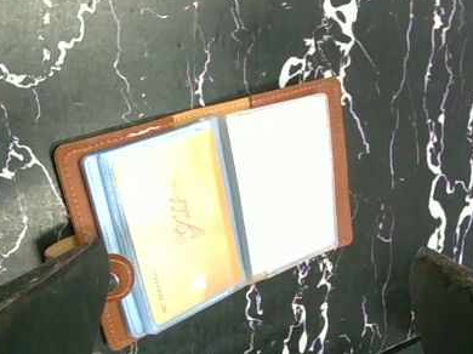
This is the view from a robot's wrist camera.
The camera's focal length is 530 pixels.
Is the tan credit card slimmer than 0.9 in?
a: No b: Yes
a
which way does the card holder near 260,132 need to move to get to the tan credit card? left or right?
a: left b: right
a
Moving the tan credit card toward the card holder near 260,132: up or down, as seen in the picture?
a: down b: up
b
